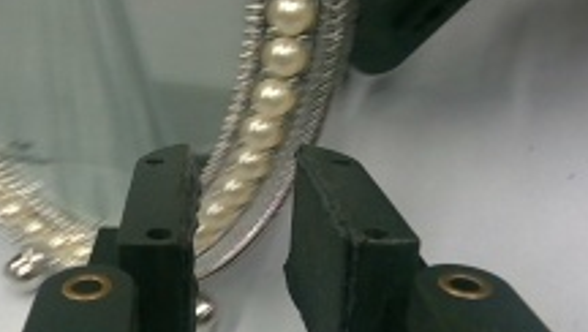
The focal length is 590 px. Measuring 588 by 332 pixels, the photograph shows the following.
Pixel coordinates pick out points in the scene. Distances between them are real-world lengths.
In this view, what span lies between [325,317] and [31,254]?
111 millimetres

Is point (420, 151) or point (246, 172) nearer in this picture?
point (246, 172)

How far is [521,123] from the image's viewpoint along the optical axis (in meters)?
0.196

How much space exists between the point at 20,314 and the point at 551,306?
0.145 m

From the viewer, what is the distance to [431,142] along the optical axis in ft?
0.640

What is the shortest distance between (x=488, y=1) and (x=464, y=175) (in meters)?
0.089

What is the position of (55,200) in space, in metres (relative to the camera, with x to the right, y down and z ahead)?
(-0.069, 0.009, 0.162)

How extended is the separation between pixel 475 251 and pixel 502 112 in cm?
5.5

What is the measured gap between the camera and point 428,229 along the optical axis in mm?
172

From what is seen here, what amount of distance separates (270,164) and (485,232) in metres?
0.081

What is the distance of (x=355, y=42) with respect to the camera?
18.7 centimetres

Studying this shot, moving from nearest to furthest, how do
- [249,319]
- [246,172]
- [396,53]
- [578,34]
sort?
[246,172], [249,319], [396,53], [578,34]

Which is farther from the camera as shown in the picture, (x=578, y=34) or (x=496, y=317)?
(x=578, y=34)

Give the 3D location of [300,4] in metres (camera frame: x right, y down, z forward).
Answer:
(0.001, -0.027, 0.102)

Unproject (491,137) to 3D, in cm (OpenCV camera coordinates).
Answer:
(5.9, -0.8, 19.4)

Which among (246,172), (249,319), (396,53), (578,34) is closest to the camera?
(246,172)

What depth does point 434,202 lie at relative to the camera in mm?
179

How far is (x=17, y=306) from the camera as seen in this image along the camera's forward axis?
6.54 inches

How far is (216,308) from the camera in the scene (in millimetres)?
159

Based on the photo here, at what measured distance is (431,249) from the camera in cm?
16.8

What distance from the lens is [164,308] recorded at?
0.262 ft

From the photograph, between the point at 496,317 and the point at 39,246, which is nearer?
the point at 496,317

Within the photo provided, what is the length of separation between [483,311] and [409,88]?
0.483ft
